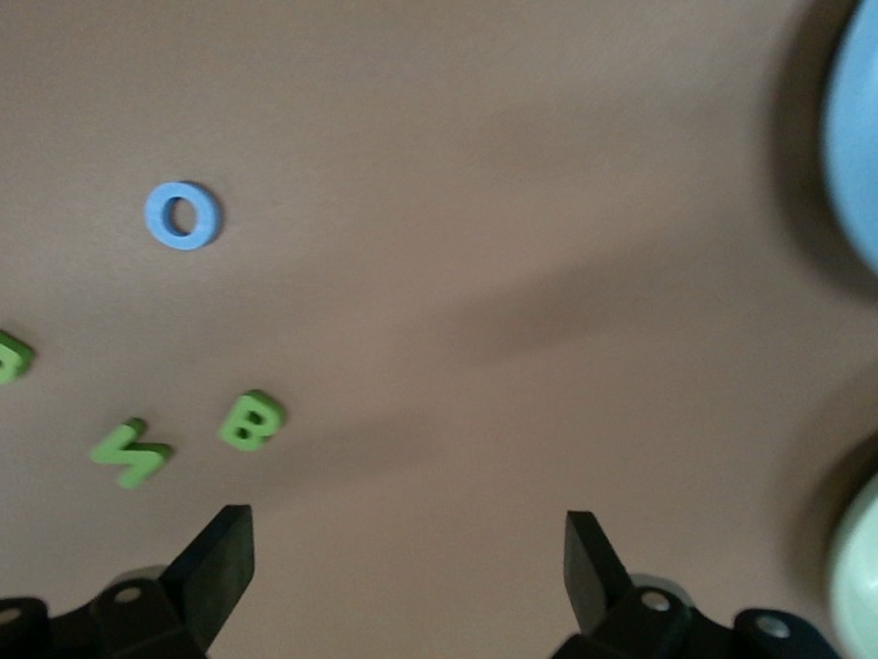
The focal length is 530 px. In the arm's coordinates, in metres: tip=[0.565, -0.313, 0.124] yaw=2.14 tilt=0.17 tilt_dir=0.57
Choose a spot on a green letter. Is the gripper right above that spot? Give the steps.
Green letter: pixel (257, 415)
Going straight down, the gripper lands at: (423, 387)
Gap right in the picture ≈ -0.093 m
Gap up in the picture ≈ -0.014 m
Picture right, in the arm's axes = (cos(yaw), sin(yaw)) = (cos(2.14), sin(2.14)) = (-0.539, 0.842)
Picture up, in the arm's axes = (-sin(yaw), cos(yaw)) = (-0.842, -0.539)
Move = gap right × picture right + gap up × picture up = -0.093 × (-0.539, 0.842) + (-0.014) × (-0.842, -0.539) = (0.062, -0.071) m
New position = tip + move = (0.565, -0.313) + (0.062, -0.071) = (0.627, -0.384) m
Length of the move = √(0.062² + (-0.071)²) = 0.094 m
Lined up (within 0.02 m)? 0.094 ≥ 0.02, so no
